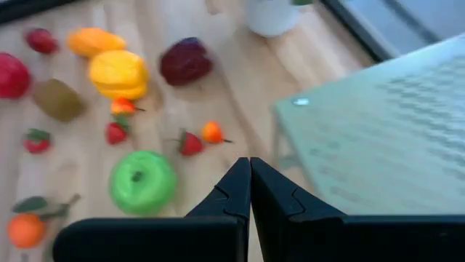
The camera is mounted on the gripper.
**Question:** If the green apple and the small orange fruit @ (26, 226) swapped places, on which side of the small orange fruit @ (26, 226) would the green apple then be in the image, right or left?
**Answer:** left

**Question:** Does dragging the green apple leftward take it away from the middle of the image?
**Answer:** yes

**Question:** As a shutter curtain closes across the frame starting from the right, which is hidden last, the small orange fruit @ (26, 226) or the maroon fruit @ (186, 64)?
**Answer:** the small orange fruit

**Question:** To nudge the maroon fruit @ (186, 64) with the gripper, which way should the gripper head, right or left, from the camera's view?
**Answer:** left

